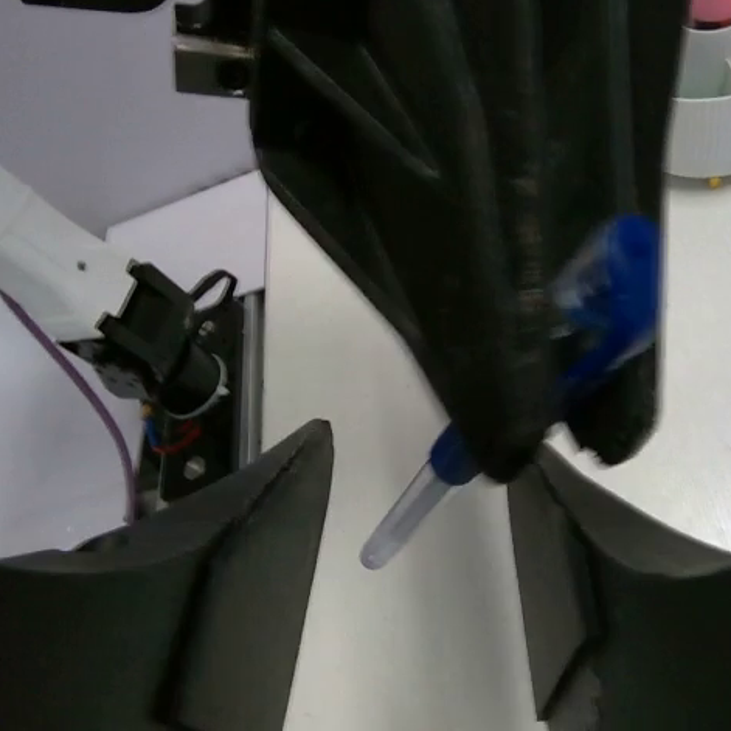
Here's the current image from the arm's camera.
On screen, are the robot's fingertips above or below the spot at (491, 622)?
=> Above
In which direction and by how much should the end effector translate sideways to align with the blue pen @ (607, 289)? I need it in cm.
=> Right by 2.6 centimeters
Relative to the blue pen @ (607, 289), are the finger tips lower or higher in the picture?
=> Lower
